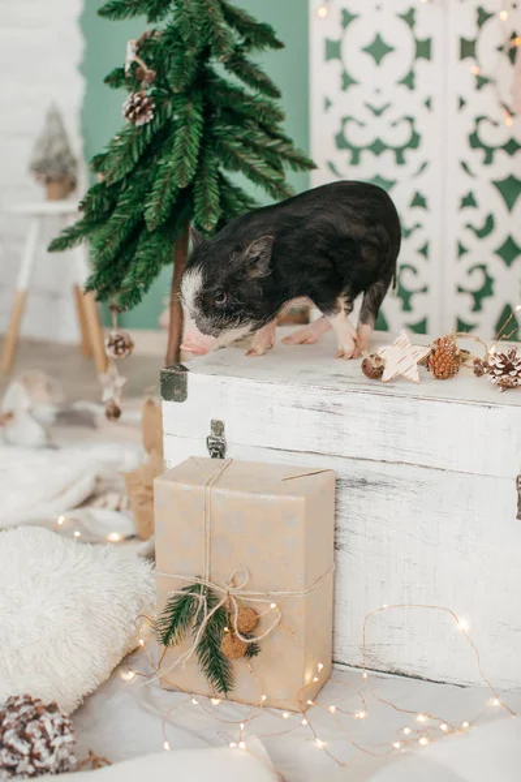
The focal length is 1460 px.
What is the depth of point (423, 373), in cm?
213.8
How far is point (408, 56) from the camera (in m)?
3.426
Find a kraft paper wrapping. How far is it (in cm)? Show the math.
Location: (268, 559)
Edge pixels: (219, 460), (292, 708)
Size in the image = √((292 − 219)² + (708 − 460)²) = 259 px
True size ≈ 35.9 cm
Depth = focal length × true size ÷ size in the image = 1460 × 35.9 ÷ 259 = 202.4 cm
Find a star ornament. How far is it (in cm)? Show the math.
Location: (403, 359)
Edge pixels: (383, 382), (413, 346)
Size in the image = √((413 − 383)² + (382 − 346)²) = 47 px
True size ≈ 6.8 cm
Depth = focal length × true size ÷ size in the image = 1460 × 6.8 ÷ 47 = 211.2 cm
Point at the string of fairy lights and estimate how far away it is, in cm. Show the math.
Location: (332, 709)
Edge pixels: (121, 674), (512, 709)
Size in the image = √((512 − 121)² + (709 − 674)²) = 393 px
True size ≈ 54.4 cm
Depth = focal length × true size ÷ size in the image = 1460 × 54.4 ÷ 393 = 202.1 cm
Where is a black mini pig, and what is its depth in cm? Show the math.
Location: (293, 267)
Edge pixels: (186, 309), (400, 231)
Size in the image = √((400 − 186)² + (309 − 231)²) = 228 px
True size ≈ 33.6 cm
Depth = focal length × true size ÷ size in the image = 1460 × 33.6 ÷ 228 = 215.2 cm
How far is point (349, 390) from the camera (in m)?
2.063
